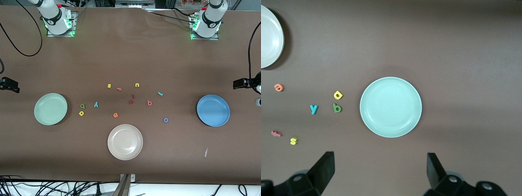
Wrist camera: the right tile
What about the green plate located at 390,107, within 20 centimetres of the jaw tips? No
